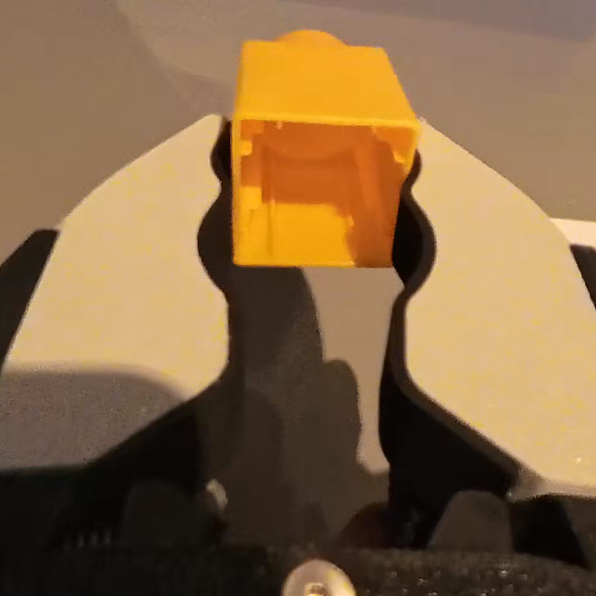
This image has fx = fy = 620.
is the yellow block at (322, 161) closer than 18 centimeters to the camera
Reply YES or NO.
YES
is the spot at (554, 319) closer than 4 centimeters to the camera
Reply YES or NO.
NO
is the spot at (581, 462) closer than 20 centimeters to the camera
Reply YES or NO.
YES
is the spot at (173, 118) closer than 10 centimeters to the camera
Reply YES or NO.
NO
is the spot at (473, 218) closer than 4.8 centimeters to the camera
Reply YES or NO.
NO
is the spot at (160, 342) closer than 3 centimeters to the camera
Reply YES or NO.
NO
